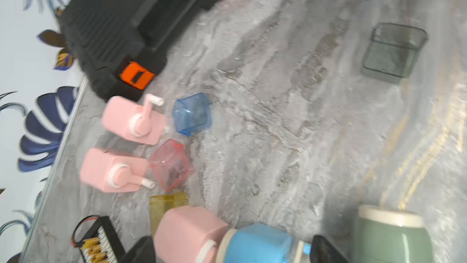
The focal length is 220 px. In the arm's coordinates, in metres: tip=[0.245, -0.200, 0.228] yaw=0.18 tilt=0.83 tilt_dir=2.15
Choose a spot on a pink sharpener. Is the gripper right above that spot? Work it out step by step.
Pink sharpener: pixel (187, 237)
Spot straight below the gripper: (302, 210)
Offset right in the picture ≈ -0.122 m
Offset up in the picture ≈ -0.026 m
Picture right, in the arm's axes = (cos(yaw), sin(yaw)) = (cos(0.18), sin(0.18)) = (0.984, 0.179)
Picture up, in the arm's axes = (-sin(yaw), cos(yaw)) = (-0.179, 0.984)
Move = offset right * picture right + offset up * picture up = -0.122 * (0.984, 0.179) + (-0.026) * (-0.179, 0.984) = (-0.115, -0.047) m
Goal = tip + move = (0.245, -0.200) + (-0.115, -0.047) = (0.130, -0.247) m
Length of the move = sqrt((-0.115)^2 + (-0.047)^2) = 0.124 m
Lined up (within 0.02 m)? 0.124 >= 0.02, so no
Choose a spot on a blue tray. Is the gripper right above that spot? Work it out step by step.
Blue tray: pixel (192, 114)
Spot straight below the gripper: (302, 210)
Offset right in the picture ≈ -0.170 m
Offset up in the picture ≈ 0.143 m
Picture right, in the arm's axes = (cos(yaw), sin(yaw)) = (cos(0.18), sin(0.18)) = (0.984, 0.179)
Picture up, in the arm's axes = (-sin(yaw), cos(yaw)) = (-0.179, 0.984)
Move = offset right * picture right + offset up * picture up = -0.170 * (0.984, 0.179) + 0.143 * (-0.179, 0.984) = (-0.193, 0.110) m
Goal = tip + move = (0.245, -0.200) + (-0.193, 0.110) = (0.052, -0.090) m
Length of the move = sqrt((-0.193)^2 + 0.110^2) = 0.222 m
Lined up (within 0.02 m)? 0.222 >= 0.02, so no
